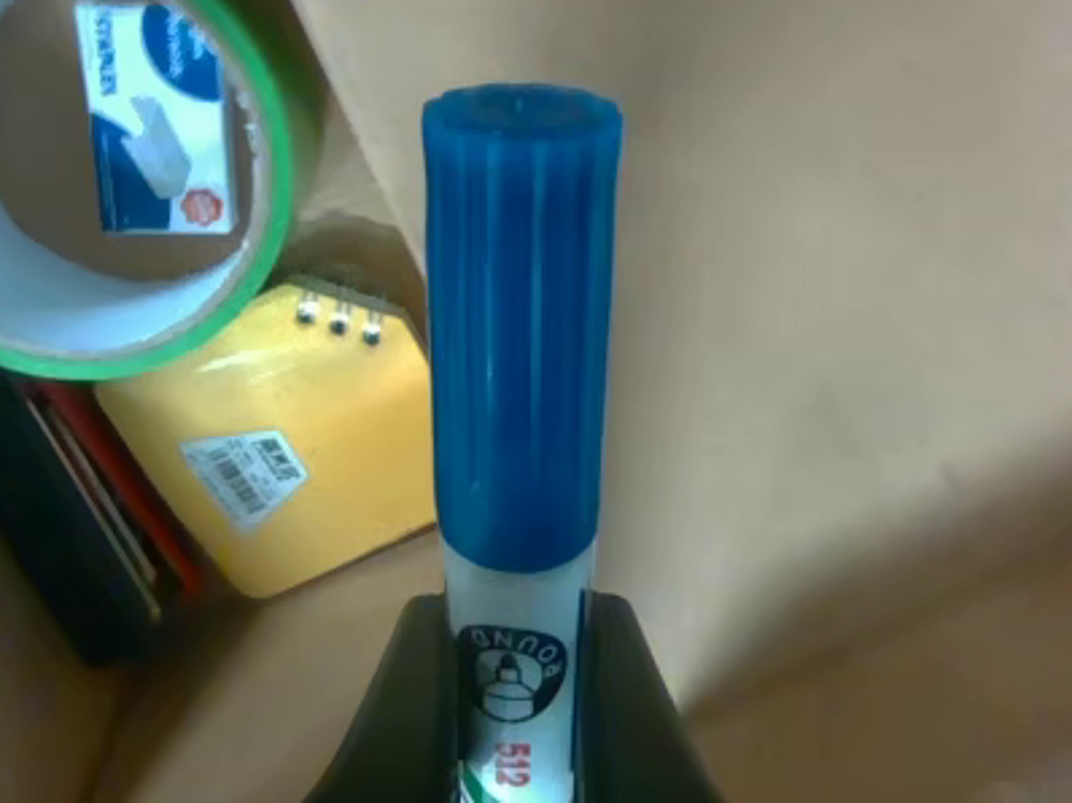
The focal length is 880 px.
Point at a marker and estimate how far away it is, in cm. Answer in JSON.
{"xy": [521, 141], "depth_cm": 6.3}
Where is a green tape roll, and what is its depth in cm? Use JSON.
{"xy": [55, 319], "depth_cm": 19.2}
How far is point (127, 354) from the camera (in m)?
0.18
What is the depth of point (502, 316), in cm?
6.9
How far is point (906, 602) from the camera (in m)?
0.17
